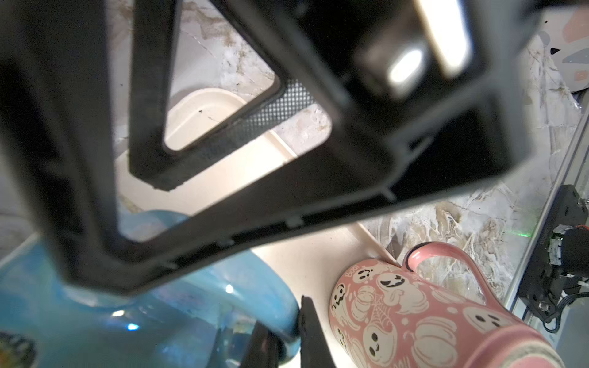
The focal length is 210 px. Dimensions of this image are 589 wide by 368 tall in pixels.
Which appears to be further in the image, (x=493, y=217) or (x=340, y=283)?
(x=493, y=217)

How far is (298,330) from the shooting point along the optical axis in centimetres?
8.0

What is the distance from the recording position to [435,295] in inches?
5.31

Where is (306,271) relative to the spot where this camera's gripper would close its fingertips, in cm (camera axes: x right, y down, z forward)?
(1.5, 1.7, 10.0)

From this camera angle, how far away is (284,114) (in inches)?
3.27

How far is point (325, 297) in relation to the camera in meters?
0.199

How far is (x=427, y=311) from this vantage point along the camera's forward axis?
124mm

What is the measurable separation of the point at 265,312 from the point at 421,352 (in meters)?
0.097

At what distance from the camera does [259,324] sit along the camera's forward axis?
0.248 ft

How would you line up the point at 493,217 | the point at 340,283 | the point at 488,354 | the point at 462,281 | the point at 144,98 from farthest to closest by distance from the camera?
the point at 493,217 → the point at 462,281 → the point at 340,283 → the point at 488,354 → the point at 144,98

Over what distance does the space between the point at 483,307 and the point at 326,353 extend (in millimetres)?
118

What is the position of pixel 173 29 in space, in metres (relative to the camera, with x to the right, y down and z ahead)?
(-0.035, -0.046, 0.062)

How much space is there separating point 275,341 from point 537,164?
1.523ft

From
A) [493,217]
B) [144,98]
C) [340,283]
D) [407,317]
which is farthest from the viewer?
[493,217]

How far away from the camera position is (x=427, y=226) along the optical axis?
9.71 inches

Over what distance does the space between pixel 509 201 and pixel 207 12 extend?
430 mm

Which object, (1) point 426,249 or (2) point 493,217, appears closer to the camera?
(1) point 426,249

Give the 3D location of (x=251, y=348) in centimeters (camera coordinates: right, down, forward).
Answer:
(-1.3, 4.6, 6.6)

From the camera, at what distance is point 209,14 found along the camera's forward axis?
0.589 feet

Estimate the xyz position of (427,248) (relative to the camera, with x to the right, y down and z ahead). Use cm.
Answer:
(13.6, 5.1, 20.6)

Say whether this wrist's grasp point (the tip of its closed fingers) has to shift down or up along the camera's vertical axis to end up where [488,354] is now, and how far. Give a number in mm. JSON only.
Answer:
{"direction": "down", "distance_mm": 19}

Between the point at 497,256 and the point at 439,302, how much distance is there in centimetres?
24.9

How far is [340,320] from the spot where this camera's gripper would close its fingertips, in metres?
0.107

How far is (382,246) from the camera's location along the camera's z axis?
20.6cm

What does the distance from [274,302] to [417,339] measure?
0.309 feet

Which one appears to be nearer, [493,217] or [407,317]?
[407,317]

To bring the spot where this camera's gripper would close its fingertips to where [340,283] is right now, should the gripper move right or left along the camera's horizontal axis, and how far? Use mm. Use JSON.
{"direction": "right", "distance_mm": 48}
